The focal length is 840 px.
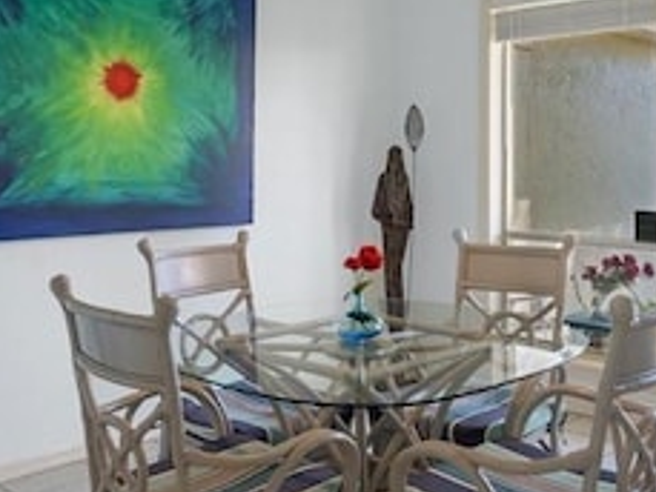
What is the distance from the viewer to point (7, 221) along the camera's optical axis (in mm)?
3311

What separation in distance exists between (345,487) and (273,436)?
0.57 metres

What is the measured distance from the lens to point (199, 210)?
3.90m

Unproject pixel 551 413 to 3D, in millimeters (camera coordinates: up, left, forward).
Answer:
(-508, -698, 2632)

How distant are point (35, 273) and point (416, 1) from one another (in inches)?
103

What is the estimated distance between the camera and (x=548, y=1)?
4.19 meters

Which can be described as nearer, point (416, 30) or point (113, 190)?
point (113, 190)

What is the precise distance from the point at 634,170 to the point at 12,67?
9.43 feet

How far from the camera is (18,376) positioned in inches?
137

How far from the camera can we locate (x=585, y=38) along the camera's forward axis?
4.24 meters

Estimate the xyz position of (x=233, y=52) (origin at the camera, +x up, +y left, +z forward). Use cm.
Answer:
(93, 44, 395)

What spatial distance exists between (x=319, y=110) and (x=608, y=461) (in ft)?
7.43

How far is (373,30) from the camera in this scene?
15.5ft

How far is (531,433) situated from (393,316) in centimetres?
66

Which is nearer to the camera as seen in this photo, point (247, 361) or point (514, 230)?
point (247, 361)

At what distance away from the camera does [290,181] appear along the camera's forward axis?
4362 mm

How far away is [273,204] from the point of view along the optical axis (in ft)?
14.1

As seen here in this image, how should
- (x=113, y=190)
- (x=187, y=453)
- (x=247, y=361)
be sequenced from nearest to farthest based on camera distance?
(x=187, y=453), (x=247, y=361), (x=113, y=190)

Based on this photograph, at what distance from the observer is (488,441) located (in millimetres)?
2472

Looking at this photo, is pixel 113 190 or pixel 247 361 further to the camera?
pixel 113 190

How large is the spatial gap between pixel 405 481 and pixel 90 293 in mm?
1993

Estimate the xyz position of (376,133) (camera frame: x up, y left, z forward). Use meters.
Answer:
(0.67, -0.29, 4.79)

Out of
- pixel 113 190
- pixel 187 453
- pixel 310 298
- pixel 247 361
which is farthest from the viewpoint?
pixel 310 298
